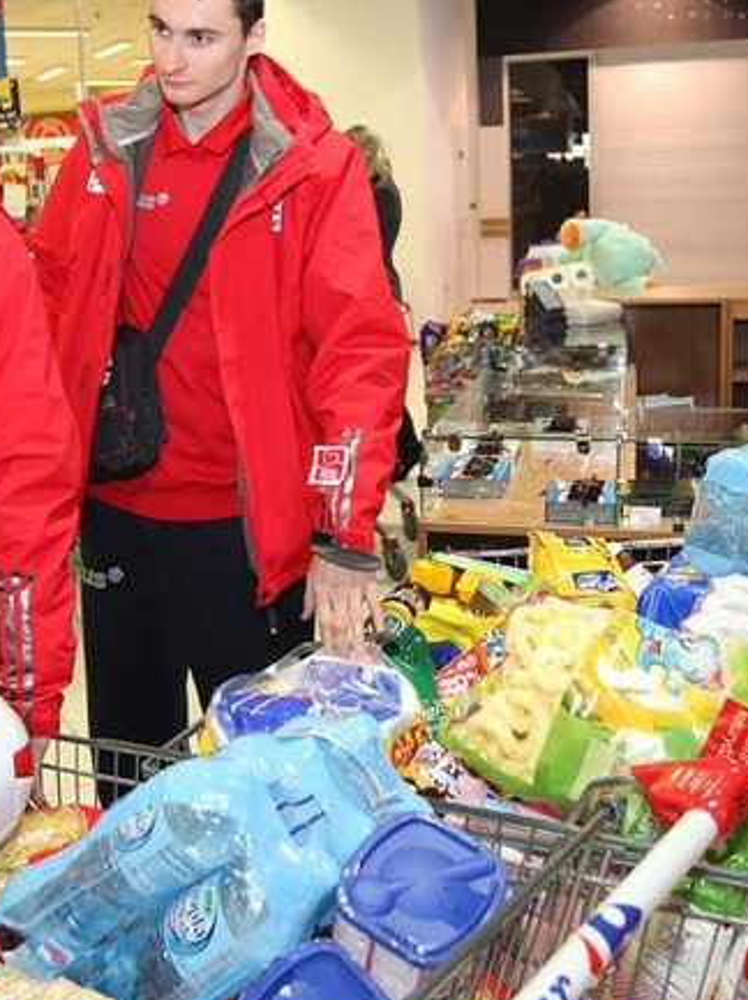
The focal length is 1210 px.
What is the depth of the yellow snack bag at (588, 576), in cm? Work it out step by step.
Endpoints: (528, 559), (629, 579)
Real span: about 17.8 cm
Span in pixels = sqrt((629 - 528)^2 + (579 - 559)^2) = 103 px
Depth = focal length * real span / span in pixels = 1210 * 17.8 / 103 = 209.1 cm
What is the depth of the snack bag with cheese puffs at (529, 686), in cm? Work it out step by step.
Endpoints: (560, 597), (495, 787)
Real span: about 25.7 cm
Span in pixels = sqrt((560 - 495)^2 + (787 - 597)^2) = 201 px
Depth = focal length * real span / span in pixels = 1210 * 25.7 / 201 = 154.7 cm
